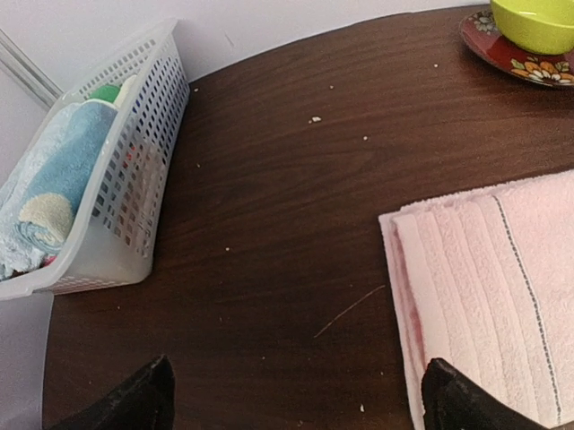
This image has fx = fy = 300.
### Which vertical edge of the picture, left or right, is nearest to the towel at (55, 193)?
A: right
B: left
B

### Would you need to subtract from the white basket at (106, 251)'s x-coordinate to reach the centre's x?
A: no
B: yes
A

### After a pan to centre the white basket at (106, 251) that stops halfway, on which side of centre does the white basket at (106, 251) remain, right or left?
A: right
B: left
B

